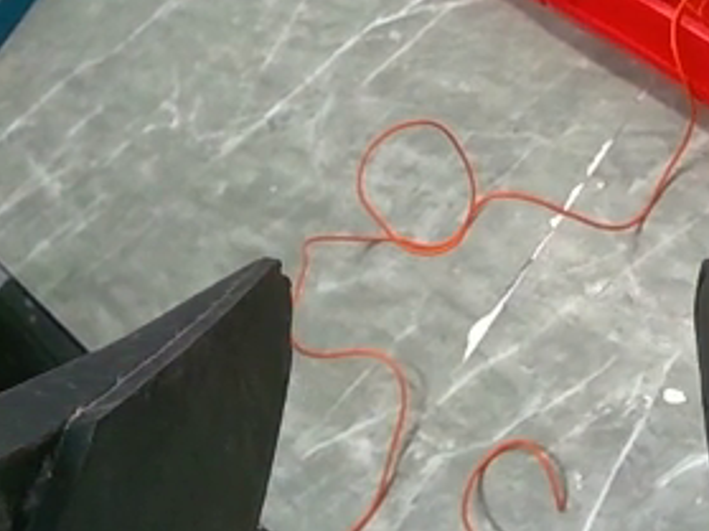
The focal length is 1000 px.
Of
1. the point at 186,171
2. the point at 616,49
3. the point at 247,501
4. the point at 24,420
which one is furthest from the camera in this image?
the point at 186,171

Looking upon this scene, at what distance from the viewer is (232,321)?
4.94 inches

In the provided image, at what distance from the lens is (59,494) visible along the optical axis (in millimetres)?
85

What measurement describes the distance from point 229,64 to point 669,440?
0.333 m

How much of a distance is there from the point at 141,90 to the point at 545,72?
260 millimetres

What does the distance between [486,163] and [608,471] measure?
151mm

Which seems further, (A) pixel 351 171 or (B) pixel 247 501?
(A) pixel 351 171

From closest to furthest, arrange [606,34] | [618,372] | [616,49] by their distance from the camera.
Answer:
[618,372]
[606,34]
[616,49]

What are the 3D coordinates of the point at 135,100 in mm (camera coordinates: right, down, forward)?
(-125, -97, 602)

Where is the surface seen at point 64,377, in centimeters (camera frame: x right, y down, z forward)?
(-2.8, 1.1, 10.5)

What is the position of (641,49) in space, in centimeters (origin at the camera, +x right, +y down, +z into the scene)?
(11.5, -8.7, 38.6)

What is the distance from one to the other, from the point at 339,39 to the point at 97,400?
0.455 meters

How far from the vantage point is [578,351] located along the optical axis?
388mm

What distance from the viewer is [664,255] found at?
1.254ft

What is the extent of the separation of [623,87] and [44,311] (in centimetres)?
33.1

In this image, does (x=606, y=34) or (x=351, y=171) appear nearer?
(x=606, y=34)

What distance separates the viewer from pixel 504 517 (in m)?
0.379

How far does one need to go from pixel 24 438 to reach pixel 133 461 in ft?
0.045

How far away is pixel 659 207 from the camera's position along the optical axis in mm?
391

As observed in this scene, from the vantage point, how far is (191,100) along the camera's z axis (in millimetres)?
575

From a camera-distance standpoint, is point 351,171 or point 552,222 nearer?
point 552,222

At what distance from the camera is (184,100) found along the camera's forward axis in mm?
579

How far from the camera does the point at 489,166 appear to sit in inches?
17.52
